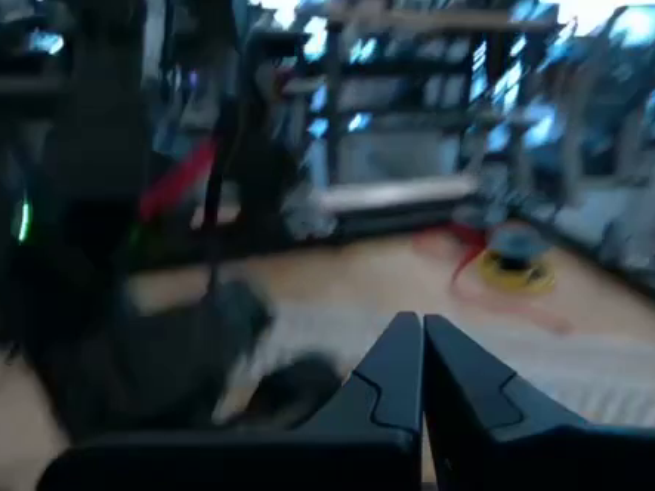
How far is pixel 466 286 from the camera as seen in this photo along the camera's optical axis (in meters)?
0.520

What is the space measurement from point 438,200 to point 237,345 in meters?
0.525

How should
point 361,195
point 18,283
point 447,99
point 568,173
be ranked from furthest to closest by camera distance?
point 447,99, point 568,173, point 361,195, point 18,283

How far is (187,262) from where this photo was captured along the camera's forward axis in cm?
55.4

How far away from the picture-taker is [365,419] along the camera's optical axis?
0.060 metres

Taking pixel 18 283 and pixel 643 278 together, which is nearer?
pixel 18 283

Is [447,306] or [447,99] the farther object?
[447,99]

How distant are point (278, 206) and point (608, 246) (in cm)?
39.4

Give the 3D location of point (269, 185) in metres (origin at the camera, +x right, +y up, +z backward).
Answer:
(-0.062, 0.066, -0.539)

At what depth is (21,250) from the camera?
0.196 m

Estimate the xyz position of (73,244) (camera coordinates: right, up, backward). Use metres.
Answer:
(-0.104, 0.000, -0.206)

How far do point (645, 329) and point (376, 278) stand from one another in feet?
0.916

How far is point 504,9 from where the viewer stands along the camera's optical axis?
228.1cm

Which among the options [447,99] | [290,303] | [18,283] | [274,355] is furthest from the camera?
[447,99]

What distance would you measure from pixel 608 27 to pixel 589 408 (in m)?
1.708

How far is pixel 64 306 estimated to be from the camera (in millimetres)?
206

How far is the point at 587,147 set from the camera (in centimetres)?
162.3

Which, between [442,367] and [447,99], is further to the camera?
[447,99]

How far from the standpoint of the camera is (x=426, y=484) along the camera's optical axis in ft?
1.003

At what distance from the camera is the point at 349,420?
0.060 m

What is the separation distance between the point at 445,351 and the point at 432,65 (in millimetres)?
2924

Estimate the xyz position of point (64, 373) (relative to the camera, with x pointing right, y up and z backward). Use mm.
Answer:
(-115, -56, -219)

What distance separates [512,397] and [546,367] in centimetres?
33.5
